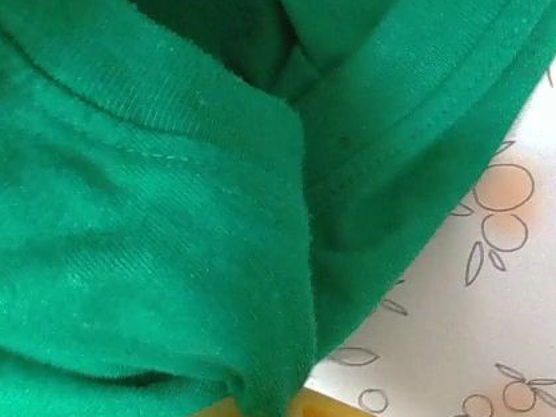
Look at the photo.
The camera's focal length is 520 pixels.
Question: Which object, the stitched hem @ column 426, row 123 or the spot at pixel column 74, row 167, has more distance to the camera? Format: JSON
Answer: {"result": "stitched hem @ column 426, row 123"}

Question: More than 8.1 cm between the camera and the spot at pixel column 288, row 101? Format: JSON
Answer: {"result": true}

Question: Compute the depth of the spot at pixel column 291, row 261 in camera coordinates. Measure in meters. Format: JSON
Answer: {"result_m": 0.089}

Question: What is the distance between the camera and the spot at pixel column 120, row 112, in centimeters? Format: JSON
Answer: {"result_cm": 8.5}

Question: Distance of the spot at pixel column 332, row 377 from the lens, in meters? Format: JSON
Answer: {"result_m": 0.122}

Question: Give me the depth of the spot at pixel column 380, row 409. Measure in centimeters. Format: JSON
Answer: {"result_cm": 11.9}

